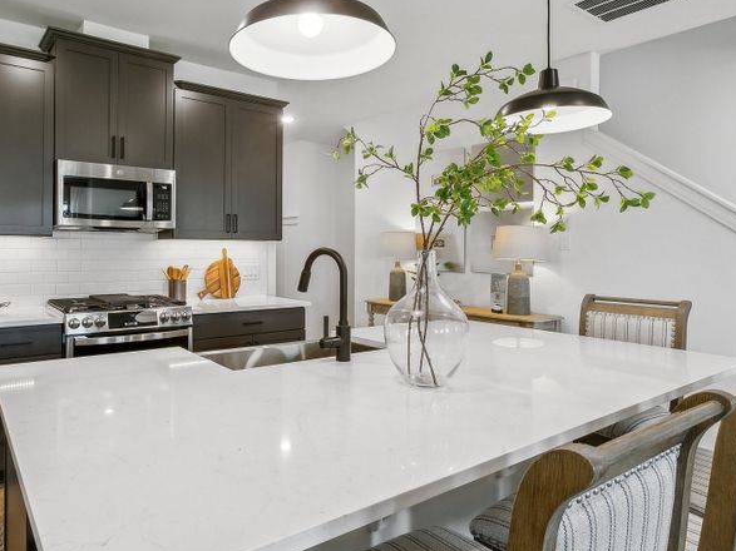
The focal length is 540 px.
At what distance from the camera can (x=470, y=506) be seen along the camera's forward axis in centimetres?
160

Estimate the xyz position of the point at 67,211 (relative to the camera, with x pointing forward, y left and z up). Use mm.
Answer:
(2981, 1788, 382)

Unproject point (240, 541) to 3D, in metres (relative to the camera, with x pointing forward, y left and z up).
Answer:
(0.66, 0.16, -0.33)

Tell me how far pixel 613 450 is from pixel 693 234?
3.63 metres

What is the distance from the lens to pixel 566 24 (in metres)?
3.44

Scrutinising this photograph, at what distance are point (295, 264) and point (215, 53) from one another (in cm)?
351

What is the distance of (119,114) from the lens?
3.19m

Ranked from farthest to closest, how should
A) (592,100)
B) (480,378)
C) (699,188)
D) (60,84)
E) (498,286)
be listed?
1. (498,286)
2. (699,188)
3. (60,84)
4. (592,100)
5. (480,378)

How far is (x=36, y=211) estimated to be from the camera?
293 centimetres

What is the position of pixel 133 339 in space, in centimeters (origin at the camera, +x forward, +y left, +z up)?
(289, 132, -36)

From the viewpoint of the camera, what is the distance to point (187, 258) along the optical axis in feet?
12.8

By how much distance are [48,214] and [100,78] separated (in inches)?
35.6

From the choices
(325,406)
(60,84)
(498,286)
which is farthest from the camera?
(498,286)

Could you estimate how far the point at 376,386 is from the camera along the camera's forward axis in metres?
1.45

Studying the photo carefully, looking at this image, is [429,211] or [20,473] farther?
[429,211]

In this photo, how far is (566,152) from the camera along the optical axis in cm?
425

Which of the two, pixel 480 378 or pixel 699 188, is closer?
pixel 480 378

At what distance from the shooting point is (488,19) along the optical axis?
11.0 ft

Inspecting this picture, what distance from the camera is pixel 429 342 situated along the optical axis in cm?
145

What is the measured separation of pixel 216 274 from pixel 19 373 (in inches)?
97.9

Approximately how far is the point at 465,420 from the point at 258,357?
3.22 ft

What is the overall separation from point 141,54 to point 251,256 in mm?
1704

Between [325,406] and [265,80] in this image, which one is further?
[265,80]
